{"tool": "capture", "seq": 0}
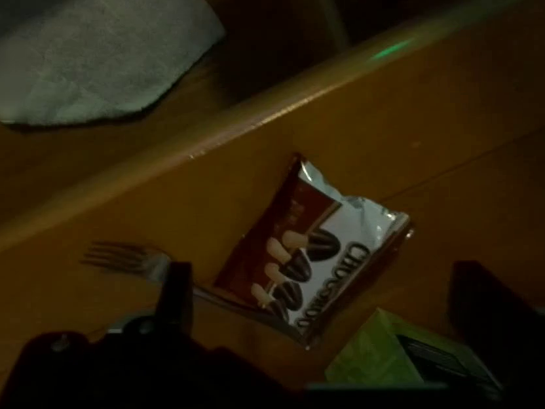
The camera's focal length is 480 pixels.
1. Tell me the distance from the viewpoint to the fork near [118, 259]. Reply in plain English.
That's 11.4 inches.
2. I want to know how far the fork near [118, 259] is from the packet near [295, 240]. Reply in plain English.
That's roughly 4.3 inches.
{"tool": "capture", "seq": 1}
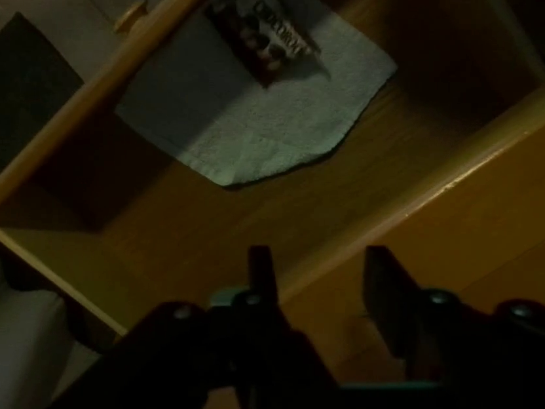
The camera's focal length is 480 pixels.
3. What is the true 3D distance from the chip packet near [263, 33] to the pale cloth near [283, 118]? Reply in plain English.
It comes to 3.8 inches.
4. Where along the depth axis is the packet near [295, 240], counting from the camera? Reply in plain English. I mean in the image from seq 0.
Looks like 11.2 inches.
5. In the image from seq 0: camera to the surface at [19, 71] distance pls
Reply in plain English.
Close to 17.9 inches.
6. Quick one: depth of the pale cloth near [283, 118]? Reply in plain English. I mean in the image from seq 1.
Close to 22.3 inches.
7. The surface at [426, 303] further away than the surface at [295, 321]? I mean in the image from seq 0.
yes
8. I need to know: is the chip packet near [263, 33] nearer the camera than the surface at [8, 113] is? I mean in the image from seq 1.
yes
